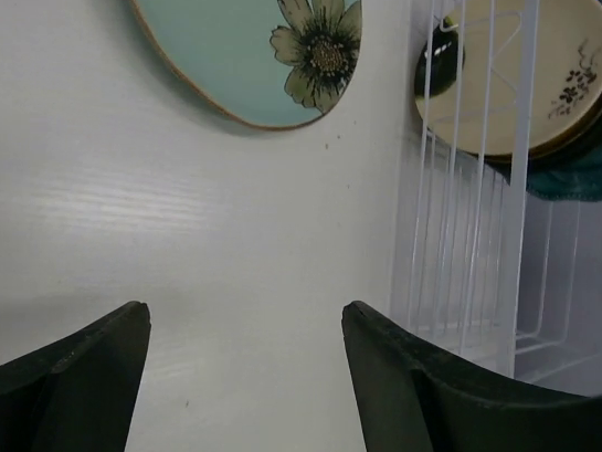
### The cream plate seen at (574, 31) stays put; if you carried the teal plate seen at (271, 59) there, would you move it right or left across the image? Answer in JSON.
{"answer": "right"}

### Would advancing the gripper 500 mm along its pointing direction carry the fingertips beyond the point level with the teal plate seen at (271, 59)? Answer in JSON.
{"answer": true}

